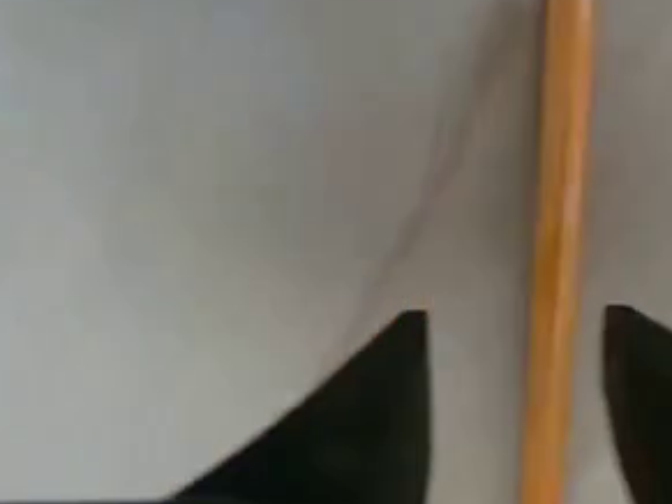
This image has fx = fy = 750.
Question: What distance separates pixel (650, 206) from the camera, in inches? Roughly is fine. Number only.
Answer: 4

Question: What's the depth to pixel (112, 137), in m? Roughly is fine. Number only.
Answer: 0.11

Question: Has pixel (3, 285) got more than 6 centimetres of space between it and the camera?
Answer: Yes

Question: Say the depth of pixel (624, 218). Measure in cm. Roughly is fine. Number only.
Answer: 11

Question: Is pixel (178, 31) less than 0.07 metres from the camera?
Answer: No

